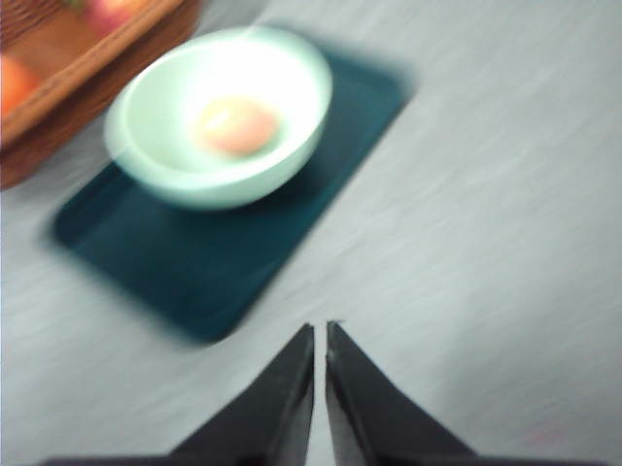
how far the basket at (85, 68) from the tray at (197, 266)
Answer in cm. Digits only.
16.6
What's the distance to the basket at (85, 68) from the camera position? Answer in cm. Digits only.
31.4
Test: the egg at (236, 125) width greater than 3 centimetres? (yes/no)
Yes
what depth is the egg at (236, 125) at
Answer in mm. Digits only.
304
